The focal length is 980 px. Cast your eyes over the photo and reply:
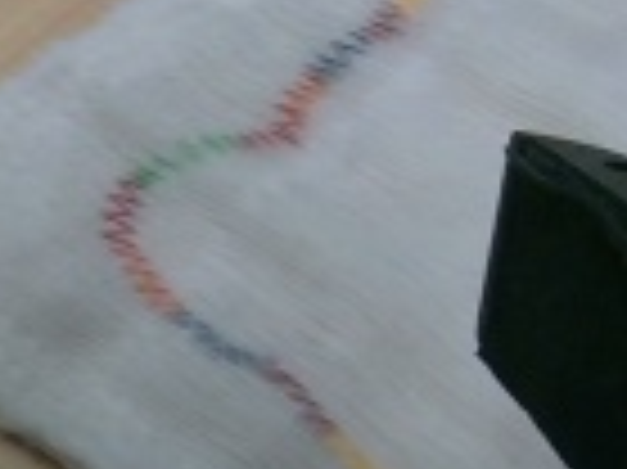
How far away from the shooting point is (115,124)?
5.91 inches

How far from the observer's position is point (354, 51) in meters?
0.165

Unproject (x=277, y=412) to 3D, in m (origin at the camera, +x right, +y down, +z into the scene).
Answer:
(-0.005, 0.024, 0.134)

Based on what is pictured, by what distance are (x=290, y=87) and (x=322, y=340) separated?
0.043 metres

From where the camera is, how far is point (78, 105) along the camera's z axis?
150mm

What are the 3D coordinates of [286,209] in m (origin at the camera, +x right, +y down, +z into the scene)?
(-0.005, -0.004, 0.149)

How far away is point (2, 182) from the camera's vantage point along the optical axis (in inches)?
5.56

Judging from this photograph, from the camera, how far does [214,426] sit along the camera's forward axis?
0.431 feet

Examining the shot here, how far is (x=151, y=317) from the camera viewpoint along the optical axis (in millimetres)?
136

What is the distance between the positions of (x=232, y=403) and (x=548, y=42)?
0.083 metres

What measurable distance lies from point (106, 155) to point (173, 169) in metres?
0.011

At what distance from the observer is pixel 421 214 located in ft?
0.503

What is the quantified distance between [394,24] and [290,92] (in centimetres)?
2.3

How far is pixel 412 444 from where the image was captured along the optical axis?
13.6 centimetres

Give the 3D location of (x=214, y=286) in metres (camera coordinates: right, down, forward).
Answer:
(-0.015, 0.007, 0.141)

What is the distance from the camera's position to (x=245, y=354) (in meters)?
0.137
